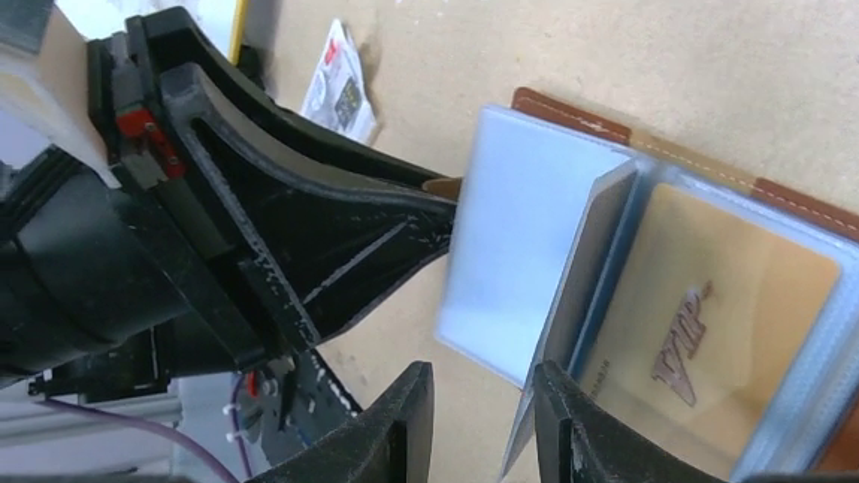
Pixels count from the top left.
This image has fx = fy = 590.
Prompt: How far ahead along the tool axis is the gold credit card at [702, 325] from the TCP?
Response: About 1.2 centimetres.

Prompt: Need to know: does aligning with the gold credit card at [702, 325] require a leftward move of the jaws?
Response: No.

